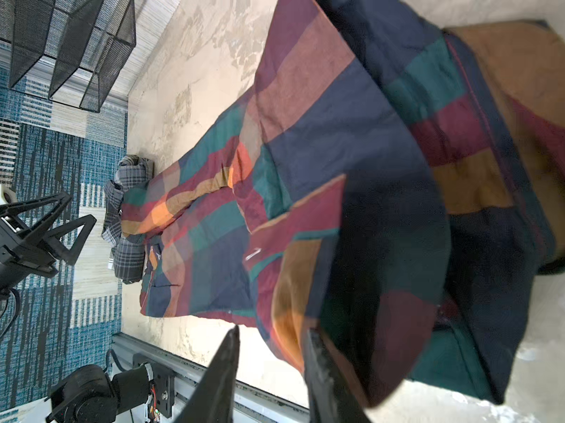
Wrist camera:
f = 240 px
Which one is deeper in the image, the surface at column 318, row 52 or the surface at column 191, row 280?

Farther: the surface at column 191, row 280

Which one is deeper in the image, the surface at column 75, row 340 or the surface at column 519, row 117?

Farther: the surface at column 75, row 340

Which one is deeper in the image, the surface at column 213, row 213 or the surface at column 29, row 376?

Farther: the surface at column 29, row 376

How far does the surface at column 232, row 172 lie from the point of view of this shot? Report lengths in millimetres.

Close to 286 mm.

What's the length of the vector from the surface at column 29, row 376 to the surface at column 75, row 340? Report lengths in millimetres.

I get 103 mm.

